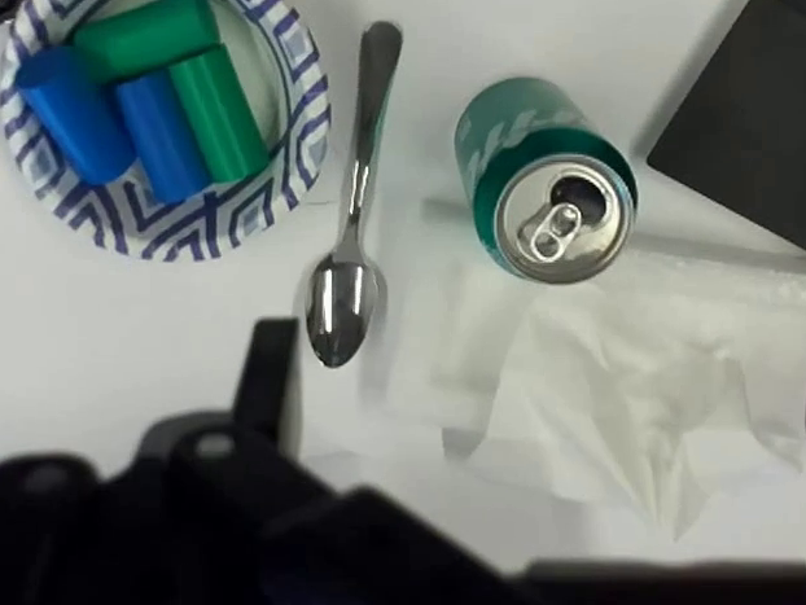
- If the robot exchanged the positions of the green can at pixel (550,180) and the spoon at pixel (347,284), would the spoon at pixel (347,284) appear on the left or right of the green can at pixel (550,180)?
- right
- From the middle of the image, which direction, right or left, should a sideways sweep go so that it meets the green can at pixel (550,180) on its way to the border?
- right
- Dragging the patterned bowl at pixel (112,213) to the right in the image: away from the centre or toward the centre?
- toward the centre
